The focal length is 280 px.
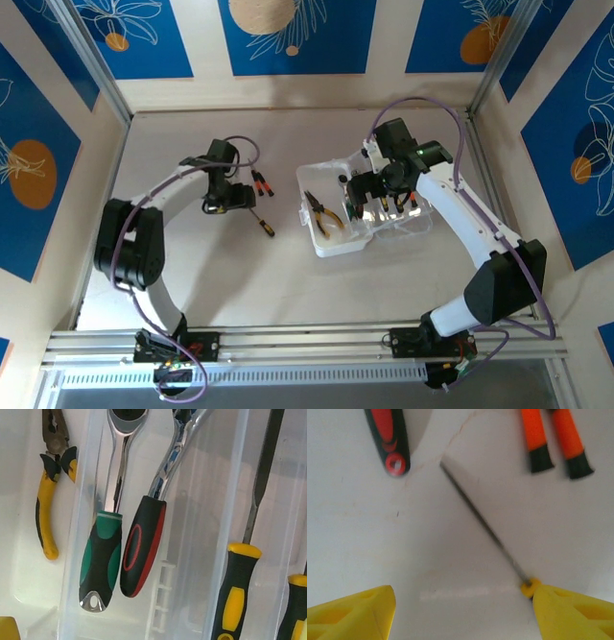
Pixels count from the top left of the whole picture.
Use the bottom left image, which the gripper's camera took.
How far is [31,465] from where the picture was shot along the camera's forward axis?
0.883 ft

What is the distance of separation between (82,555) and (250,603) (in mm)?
161

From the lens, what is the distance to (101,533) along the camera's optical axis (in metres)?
0.179

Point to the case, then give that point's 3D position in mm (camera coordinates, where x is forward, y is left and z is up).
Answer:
(5, 588), at (274, 144, -62)

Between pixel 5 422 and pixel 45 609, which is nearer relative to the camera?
pixel 5 422

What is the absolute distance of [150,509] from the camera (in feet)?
0.569

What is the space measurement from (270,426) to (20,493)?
226mm

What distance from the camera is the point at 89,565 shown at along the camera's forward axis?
0.586 feet

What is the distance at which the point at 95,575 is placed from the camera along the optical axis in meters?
0.178

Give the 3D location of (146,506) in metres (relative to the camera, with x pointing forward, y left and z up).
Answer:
(0.175, 0.004, 0.011)

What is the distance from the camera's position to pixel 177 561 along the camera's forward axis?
0.263m

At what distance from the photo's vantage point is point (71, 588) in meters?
0.192

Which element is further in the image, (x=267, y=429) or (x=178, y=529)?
(x=178, y=529)

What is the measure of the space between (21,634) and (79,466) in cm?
15.0

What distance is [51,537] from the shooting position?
26.6cm

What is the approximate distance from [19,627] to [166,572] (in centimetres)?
13.3

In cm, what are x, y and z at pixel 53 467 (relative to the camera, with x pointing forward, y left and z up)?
(26.0, 9.1, 5.2)
